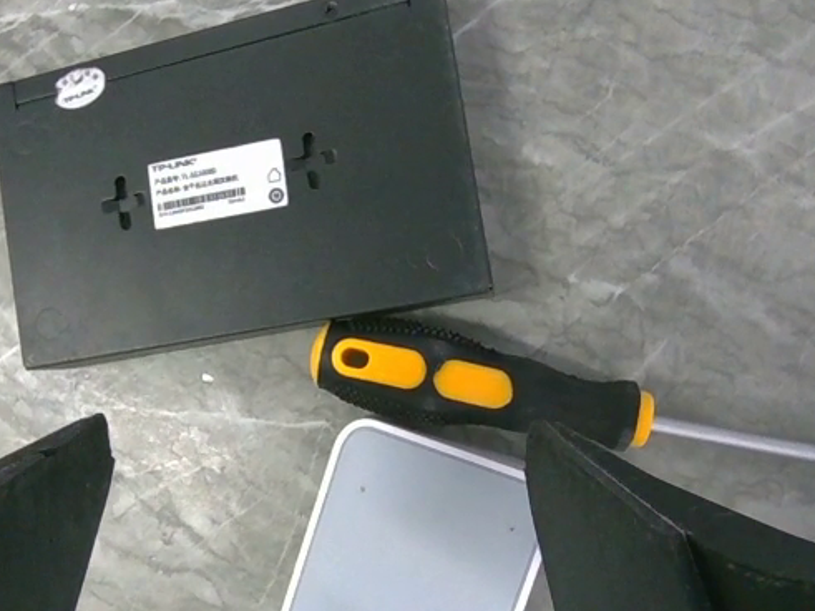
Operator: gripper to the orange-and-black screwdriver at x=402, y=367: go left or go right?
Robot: right
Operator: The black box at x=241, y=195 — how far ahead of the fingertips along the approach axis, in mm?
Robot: around 102 mm
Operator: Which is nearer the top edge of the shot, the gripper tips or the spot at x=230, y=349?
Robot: the spot at x=230, y=349
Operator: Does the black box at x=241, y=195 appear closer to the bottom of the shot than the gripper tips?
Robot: no
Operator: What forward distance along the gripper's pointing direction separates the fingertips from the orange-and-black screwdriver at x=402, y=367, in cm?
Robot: around 5.1 cm
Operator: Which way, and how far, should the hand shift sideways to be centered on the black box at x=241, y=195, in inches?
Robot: left: 1.1 in
